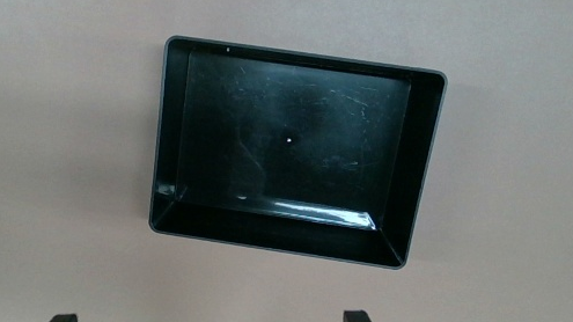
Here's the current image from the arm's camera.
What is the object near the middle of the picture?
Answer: It is an empty black tray.
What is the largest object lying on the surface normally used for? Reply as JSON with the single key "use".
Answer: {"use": "holding or storing small items"}
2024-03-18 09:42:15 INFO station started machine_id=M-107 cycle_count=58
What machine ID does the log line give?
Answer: The machine ID is M-107.
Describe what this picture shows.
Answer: An empty, shiny black tray with some scratches sits slightly tilted on a plain pinkish-beige surface, with two small dark tips showing at the bottom edge.
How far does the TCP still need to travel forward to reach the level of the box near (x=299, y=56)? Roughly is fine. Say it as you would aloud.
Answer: fifteen inches
